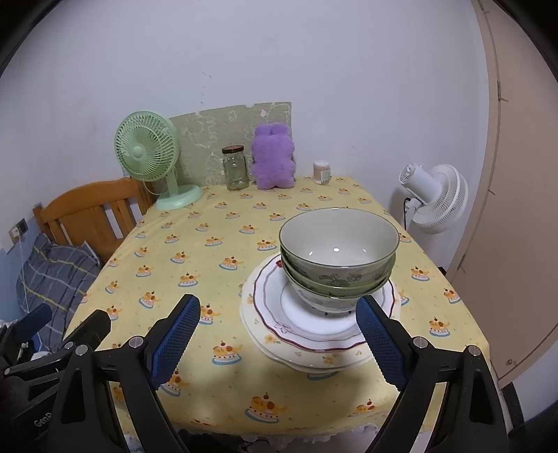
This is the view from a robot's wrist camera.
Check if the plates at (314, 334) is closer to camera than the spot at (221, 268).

yes

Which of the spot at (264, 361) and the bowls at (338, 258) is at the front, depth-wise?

The spot at (264, 361) is nearer.

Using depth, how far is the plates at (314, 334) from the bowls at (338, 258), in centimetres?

They're about 9.8 centimetres apart.

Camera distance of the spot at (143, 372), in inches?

It's about 2.1 inches away.

